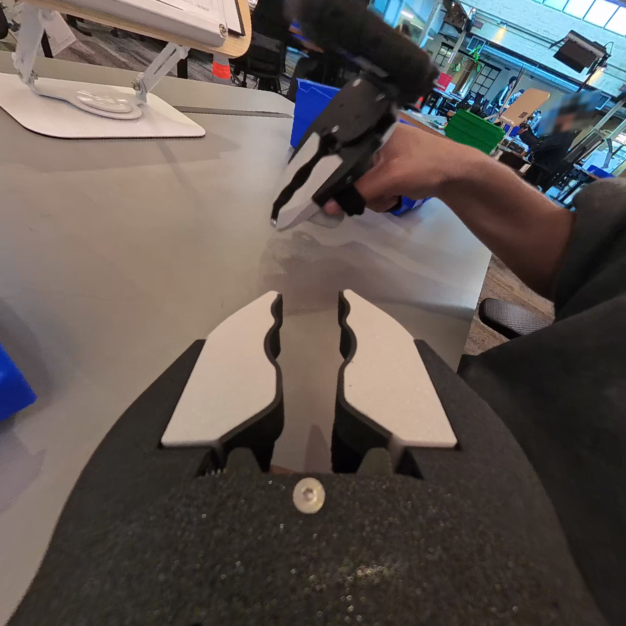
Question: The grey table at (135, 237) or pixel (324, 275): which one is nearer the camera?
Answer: grey table at (135, 237)

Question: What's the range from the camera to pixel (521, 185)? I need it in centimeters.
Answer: 27.4

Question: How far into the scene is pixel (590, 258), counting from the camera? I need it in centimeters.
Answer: 26.2

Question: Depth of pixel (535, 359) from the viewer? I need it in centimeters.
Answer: 23.8

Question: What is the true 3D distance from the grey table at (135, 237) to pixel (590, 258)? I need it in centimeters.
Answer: 43.8

